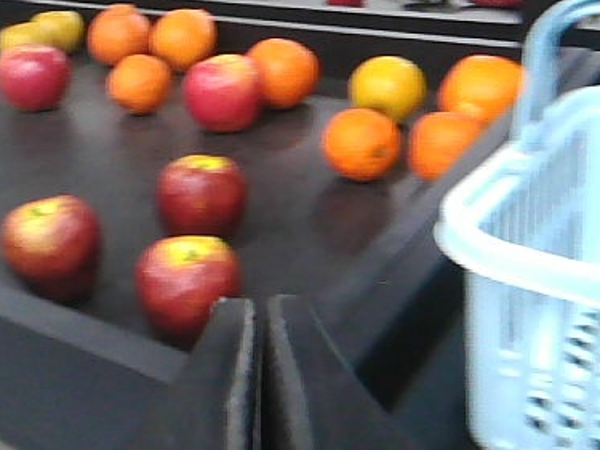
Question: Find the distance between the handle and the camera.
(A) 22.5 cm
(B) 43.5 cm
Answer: (B)

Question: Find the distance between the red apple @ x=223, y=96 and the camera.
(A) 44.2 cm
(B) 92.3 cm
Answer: (B)

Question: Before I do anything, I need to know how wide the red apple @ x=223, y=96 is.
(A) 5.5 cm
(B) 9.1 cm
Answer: (B)

